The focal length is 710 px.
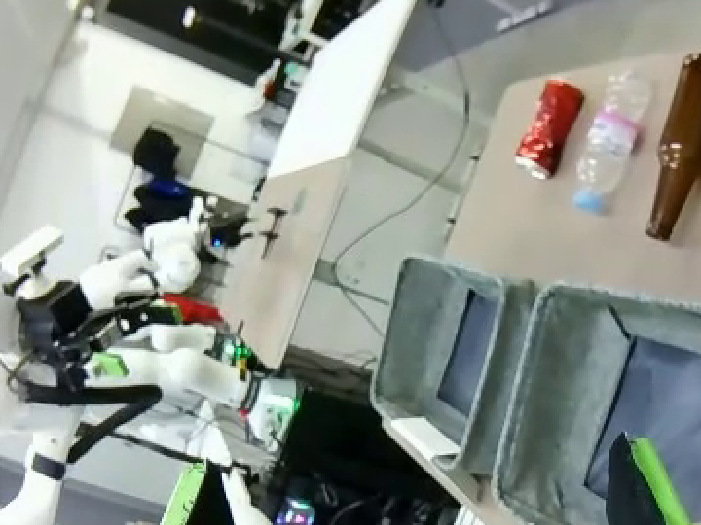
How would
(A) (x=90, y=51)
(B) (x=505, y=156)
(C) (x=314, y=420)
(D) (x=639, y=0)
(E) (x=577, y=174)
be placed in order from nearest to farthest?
(E) (x=577, y=174), (B) (x=505, y=156), (C) (x=314, y=420), (D) (x=639, y=0), (A) (x=90, y=51)

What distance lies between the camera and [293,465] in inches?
76.55

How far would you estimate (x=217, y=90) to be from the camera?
18.680 ft

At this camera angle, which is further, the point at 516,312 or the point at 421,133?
the point at 421,133

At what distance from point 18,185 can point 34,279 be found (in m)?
5.192

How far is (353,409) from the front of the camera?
6.311 feet

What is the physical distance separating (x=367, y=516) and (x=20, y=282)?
170.7cm

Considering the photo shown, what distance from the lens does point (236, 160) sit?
5.784 m

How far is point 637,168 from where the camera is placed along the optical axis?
744 mm

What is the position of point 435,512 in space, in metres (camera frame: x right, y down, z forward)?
(0.264, 0.791, 2.148)

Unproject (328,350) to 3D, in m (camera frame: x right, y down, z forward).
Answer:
(-0.075, 0.291, 2.334)

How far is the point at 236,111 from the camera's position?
5746mm

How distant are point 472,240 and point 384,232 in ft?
4.317

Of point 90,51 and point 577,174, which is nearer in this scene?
point 577,174

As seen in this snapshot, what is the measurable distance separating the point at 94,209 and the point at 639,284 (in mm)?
5402

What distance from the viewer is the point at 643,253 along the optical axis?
693mm

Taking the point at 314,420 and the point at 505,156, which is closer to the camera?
the point at 505,156

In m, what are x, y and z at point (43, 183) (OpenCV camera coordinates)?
(-2.479, -0.656, 5.378)

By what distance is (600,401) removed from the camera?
644 mm

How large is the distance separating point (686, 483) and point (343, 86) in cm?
193.4

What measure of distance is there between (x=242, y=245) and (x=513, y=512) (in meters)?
2.415

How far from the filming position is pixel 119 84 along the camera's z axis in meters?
5.484

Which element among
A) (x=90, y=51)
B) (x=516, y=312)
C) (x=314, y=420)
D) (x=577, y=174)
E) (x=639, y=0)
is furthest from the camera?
(x=90, y=51)
